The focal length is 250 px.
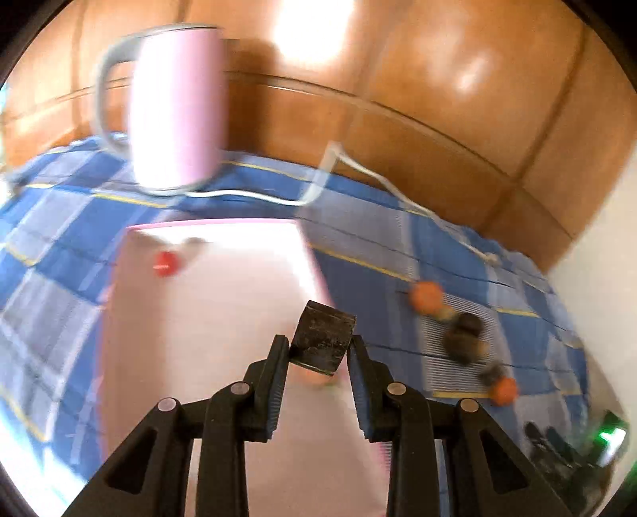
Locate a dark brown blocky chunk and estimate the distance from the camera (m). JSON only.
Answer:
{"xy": [324, 328], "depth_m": 0.112}

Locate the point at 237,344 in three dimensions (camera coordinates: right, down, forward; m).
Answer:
(-0.065, 0.056, 0.190)

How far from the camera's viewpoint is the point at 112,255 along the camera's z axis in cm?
20.8

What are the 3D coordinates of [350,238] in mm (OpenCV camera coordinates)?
(47, -52, 328)

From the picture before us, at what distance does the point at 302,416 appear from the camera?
16.6cm

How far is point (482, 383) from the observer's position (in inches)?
9.19

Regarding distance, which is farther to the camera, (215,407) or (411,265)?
(411,265)

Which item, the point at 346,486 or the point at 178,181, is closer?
the point at 346,486

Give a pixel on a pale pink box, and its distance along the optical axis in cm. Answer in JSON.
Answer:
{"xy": [207, 310], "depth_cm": 20.2}

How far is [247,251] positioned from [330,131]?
0.293 m

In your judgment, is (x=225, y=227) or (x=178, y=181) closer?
(x=225, y=227)

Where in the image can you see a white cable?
(366, 170)

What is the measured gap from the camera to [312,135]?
1.313 feet

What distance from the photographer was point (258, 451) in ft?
0.460

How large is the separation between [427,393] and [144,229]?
340 millimetres

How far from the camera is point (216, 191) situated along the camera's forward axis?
0.303 metres

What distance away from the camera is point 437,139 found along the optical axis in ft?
1.204

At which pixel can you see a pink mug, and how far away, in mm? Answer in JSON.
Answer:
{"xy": [179, 107], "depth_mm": 207}

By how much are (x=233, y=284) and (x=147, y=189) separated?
8.42 inches

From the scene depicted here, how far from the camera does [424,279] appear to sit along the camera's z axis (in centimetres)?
32.2

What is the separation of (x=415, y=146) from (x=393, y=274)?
269 mm
